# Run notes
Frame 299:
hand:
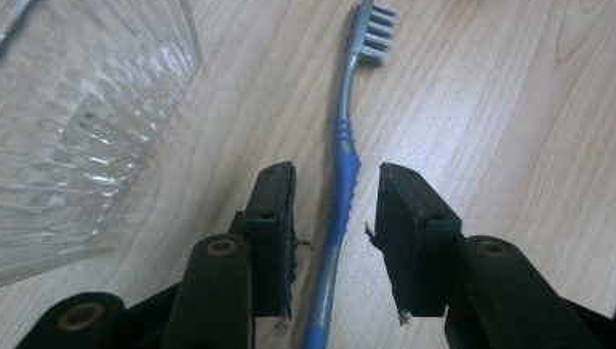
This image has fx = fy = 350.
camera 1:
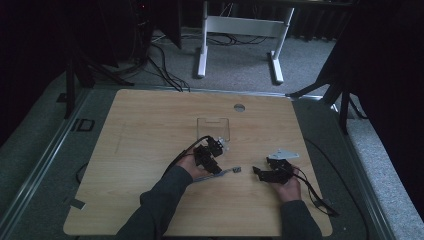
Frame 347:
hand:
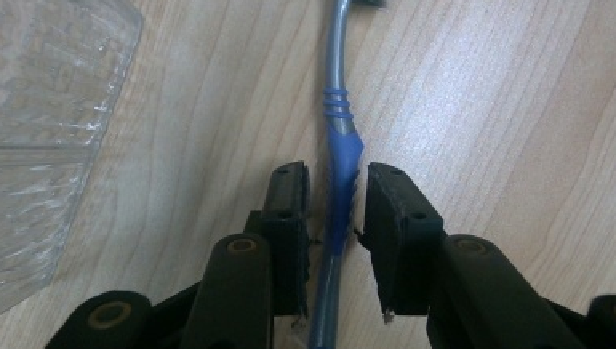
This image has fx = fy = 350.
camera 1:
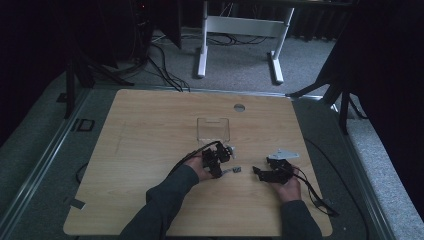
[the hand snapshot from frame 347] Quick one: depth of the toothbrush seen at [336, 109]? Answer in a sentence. The range from the camera to the toothbrush seen at [336, 109] is 0.107 meters.
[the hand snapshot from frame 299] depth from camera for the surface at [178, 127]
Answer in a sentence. Along the camera's viewing axis, the surface at [178, 127] is 0.142 meters out.
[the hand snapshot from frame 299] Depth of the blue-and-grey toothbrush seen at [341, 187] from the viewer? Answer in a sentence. The blue-and-grey toothbrush seen at [341, 187] appears at a camera distance of 0.138 meters.
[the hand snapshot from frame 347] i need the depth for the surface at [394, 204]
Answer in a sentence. The surface at [394, 204] is at a depth of 0.077 meters.
